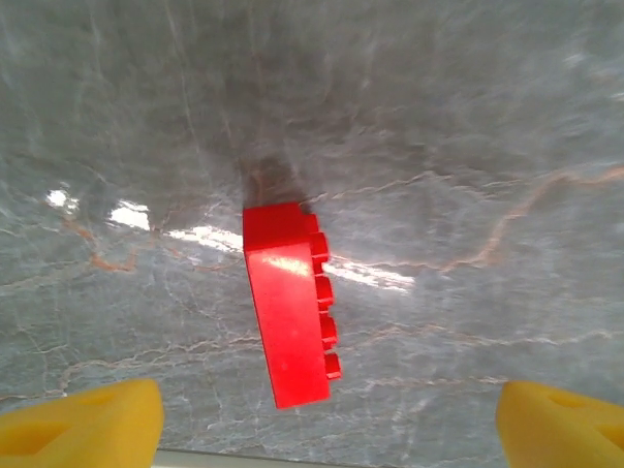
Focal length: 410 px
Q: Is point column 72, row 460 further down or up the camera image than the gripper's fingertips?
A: Point column 72, row 460 is further down in the camera image.
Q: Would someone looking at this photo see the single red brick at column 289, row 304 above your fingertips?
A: Yes.
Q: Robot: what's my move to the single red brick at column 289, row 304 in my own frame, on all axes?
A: That's 12 mm left, 4 mm up and 33 mm forward.
